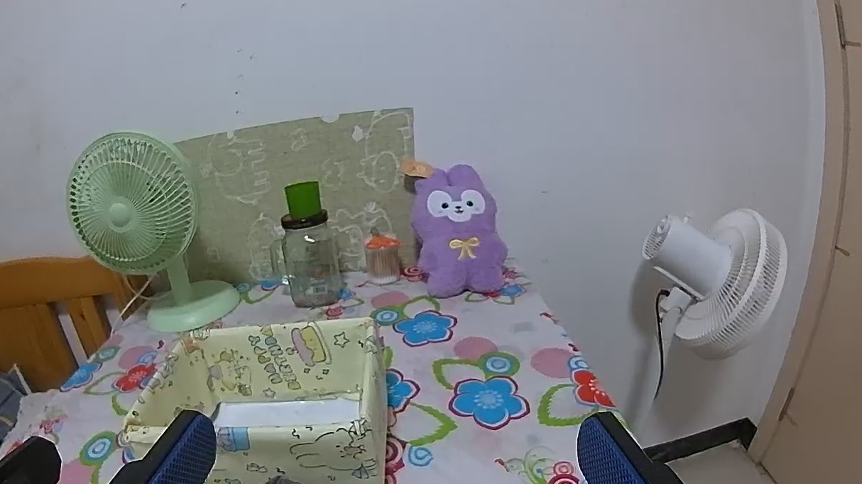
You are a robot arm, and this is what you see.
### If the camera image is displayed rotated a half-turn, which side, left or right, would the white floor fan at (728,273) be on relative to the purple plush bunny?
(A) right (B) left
B

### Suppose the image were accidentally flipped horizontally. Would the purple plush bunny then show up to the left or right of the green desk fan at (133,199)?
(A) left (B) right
A

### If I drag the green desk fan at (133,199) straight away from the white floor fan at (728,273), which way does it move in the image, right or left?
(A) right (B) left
B

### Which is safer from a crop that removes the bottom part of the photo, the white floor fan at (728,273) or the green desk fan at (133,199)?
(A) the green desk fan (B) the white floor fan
A

